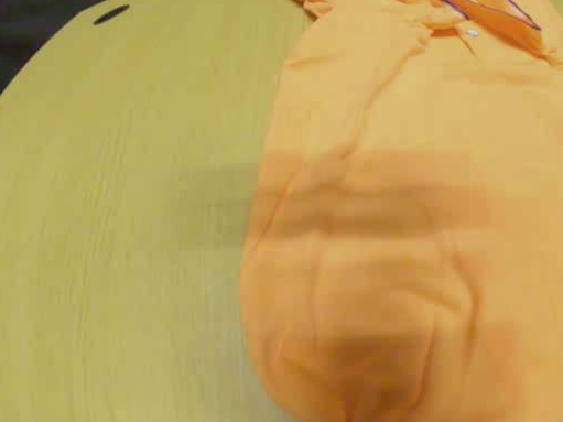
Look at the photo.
Does pixel 285,185 appear deeper in the image than the orange polo shirt @ 478,235? (Y/N) -> Y
How far from the camera would you say the pale wooden table @ 82,267 is? [m] -> 0.189 m
Kindly provide the distance between the pale wooden table @ 82,267 and the orange polo shirt @ 478,235. [m] -> 0.220 m
farther from camera: pixel 288,321 or pixel 251,175? -> pixel 251,175
closer one? pixel 418,291 / pixel 517,158 -> pixel 418,291
what is distance of pixel 141,263 to the camera
[m] -> 0.179 m
How far does the camera sit from pixel 469,290? [m] -> 0.136 m
